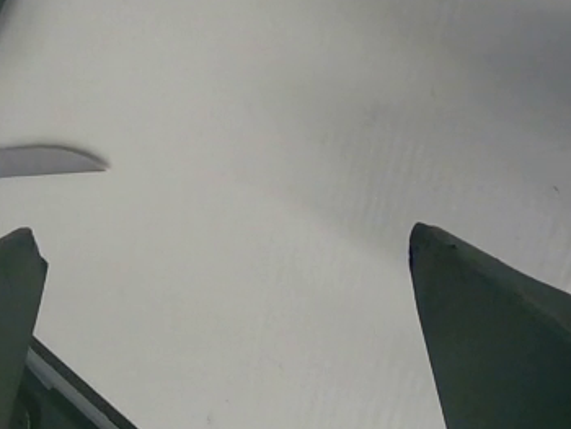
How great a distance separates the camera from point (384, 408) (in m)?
0.262

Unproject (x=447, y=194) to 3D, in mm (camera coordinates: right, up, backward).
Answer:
(55, 7, -224)

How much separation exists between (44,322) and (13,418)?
0.286ft

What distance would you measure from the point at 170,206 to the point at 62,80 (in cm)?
9.9

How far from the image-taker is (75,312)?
383mm

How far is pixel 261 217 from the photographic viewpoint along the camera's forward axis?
0.275 meters

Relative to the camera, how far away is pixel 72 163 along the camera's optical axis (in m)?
0.345

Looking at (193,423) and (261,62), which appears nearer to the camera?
(261,62)

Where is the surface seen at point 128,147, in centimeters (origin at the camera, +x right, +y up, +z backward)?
(-8.0, 3.4, -31.6)

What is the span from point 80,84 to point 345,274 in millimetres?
176

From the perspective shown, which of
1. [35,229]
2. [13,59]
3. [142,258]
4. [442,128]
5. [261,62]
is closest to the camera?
[442,128]

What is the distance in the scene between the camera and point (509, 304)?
4.04 inches

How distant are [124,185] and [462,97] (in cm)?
18.3

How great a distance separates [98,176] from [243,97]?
11.4cm

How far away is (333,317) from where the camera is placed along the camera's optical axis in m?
0.266

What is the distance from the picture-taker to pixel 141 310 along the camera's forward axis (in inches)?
13.48

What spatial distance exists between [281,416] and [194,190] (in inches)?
4.37

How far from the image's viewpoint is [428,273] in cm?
14.4

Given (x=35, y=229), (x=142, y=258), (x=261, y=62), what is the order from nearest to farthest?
1. (x=261, y=62)
2. (x=142, y=258)
3. (x=35, y=229)

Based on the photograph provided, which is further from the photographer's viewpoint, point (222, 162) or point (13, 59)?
point (13, 59)

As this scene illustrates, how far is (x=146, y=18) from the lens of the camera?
0.944 ft

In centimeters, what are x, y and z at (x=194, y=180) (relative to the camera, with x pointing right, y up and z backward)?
(-4.3, 1.6, -29.4)

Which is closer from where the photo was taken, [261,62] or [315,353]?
[261,62]
